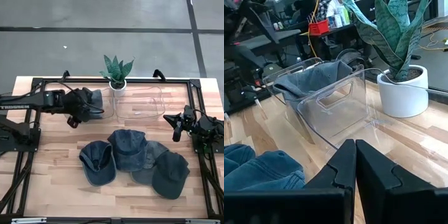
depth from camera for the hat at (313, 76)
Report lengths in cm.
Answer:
The camera is 46.8 centimetres from the hat at (313, 76).
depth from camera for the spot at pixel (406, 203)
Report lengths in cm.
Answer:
The camera is 4.7 centimetres from the spot at pixel (406, 203).
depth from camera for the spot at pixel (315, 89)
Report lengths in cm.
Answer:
The camera is 46.5 centimetres from the spot at pixel (315, 89).
